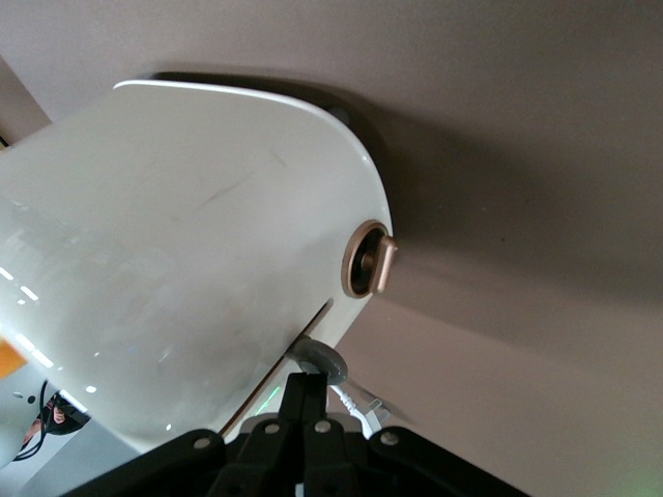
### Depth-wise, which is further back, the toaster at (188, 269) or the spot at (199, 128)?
the spot at (199, 128)

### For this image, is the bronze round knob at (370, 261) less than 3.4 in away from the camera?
nope

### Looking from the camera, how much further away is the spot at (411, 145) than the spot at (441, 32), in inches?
about 1.7 in

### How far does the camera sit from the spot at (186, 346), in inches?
about 5.2 in

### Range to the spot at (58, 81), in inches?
about 14.5 in

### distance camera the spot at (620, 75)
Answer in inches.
about 5.1 in

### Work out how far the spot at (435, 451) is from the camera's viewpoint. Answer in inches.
about 3.8 in

